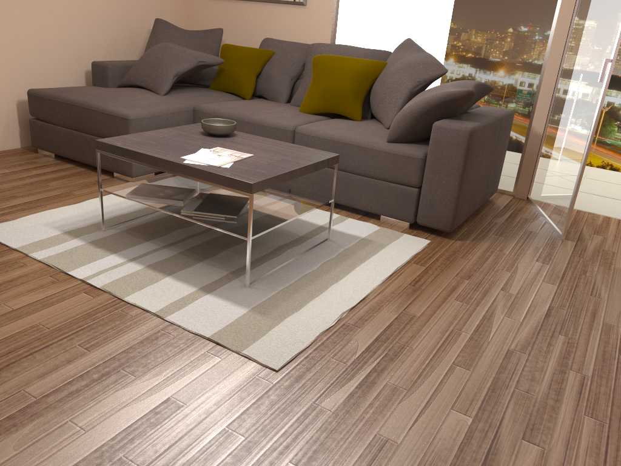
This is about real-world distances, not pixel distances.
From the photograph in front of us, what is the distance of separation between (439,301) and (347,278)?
1.63 feet

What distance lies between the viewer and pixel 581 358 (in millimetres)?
2396

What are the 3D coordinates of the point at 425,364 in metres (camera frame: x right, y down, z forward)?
(0.48, 0.55, 2.25)

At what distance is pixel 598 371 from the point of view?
231 centimetres

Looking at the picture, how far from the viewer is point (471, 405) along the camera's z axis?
203 centimetres

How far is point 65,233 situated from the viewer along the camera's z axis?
315 cm

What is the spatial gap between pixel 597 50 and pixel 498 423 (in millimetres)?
2814

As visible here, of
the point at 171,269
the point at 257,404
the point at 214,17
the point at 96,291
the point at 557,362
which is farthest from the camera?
the point at 214,17

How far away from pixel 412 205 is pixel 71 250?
213cm

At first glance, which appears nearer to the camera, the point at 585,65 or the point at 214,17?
the point at 585,65

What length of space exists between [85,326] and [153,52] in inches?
126

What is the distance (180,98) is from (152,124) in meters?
0.54

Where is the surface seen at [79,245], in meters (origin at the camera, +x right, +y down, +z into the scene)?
(-1.30, 0.07, 3.01)

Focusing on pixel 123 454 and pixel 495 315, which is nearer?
pixel 123 454

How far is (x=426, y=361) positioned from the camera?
2272 mm

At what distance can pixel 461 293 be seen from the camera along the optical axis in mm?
2891

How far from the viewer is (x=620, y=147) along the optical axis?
7860mm

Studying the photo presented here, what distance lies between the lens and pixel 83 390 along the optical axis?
1.93 m

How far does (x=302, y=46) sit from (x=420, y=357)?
354cm

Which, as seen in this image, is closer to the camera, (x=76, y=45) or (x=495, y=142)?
(x=495, y=142)

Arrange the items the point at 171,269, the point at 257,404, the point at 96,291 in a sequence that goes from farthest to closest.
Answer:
the point at 171,269, the point at 96,291, the point at 257,404

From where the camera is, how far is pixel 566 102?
4.04 meters

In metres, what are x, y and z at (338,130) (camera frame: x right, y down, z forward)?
(0.20, -0.75, 3.90)
